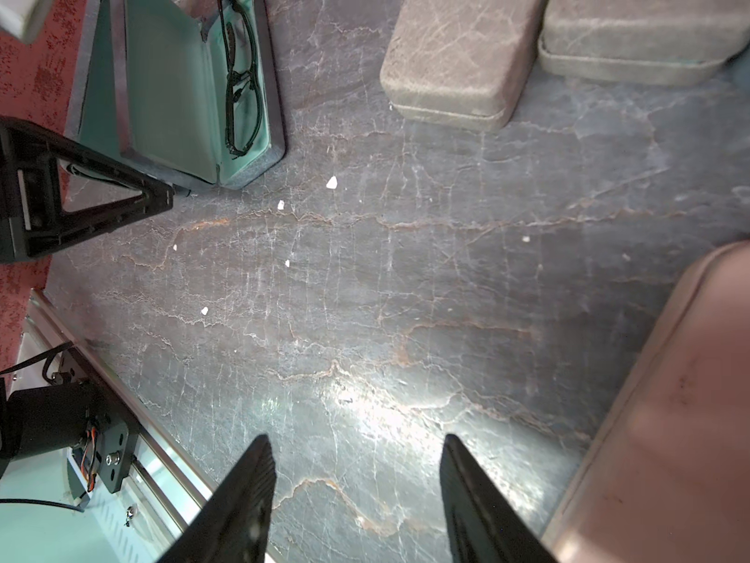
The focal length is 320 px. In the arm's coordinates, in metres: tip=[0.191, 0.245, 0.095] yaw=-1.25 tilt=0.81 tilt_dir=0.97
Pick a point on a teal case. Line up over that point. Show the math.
Teal case: pixel (151, 115)
Where the gripper would land: (443, 402)
Gap right in the image ≈ -0.187 m
Gap up in the image ≈ 0.178 m
Image right, in the arm's axes = (cos(yaw), sin(yaw)) = (cos(-1.25), sin(-1.25)) = (0.315, -0.949)
Image up, in the arm's axes = (-sin(yaw), cos(yaw)) = (0.949, 0.315)
Move = gap right × image right + gap up × image up = -0.187 × (0.315, -0.949) + 0.178 × (0.949, 0.315) = (0.110, 0.234) m
New position = tip + move = (0.191, 0.245) + (0.110, 0.234) = (0.301, 0.479) m
Length of the move = √(0.110² + 0.234²) = 0.259 m
Already lined up (within 0.02 m)? 0.259 ≥ 0.02, so no
